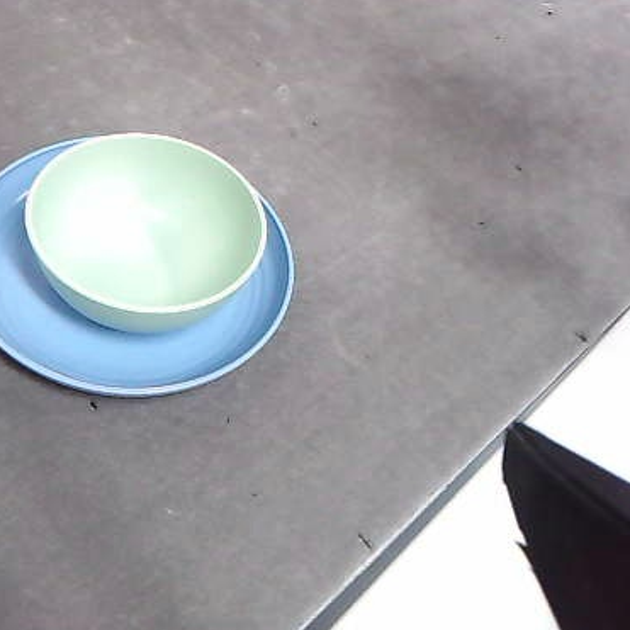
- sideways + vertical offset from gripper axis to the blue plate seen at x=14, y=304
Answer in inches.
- 4.7 inches left, 4.2 inches down.
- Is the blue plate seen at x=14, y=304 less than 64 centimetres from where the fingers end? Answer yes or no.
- Yes.
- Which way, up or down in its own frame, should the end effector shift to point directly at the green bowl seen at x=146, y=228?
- Down.
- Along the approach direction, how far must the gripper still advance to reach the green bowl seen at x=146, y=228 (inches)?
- 14.4 inches.
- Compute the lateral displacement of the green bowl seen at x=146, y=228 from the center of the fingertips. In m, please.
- 0.049 metres left.
